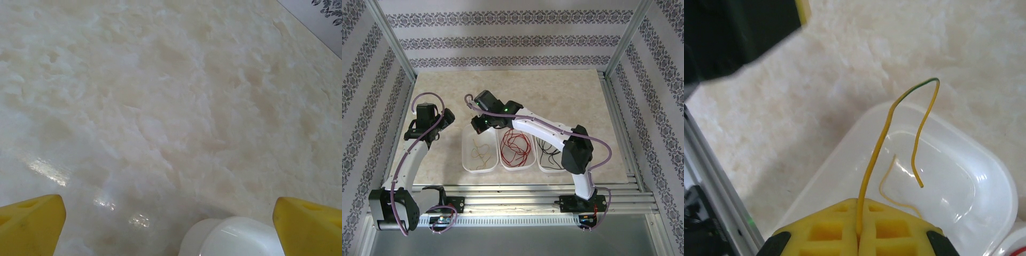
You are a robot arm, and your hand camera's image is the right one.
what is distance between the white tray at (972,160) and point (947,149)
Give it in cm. 3.5 cm
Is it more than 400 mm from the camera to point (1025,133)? Nope
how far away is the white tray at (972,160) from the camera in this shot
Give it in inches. 8.4 in
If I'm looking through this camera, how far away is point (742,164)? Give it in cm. 34.8 cm
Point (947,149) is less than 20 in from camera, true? Yep
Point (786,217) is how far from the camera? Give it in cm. 30.1 cm
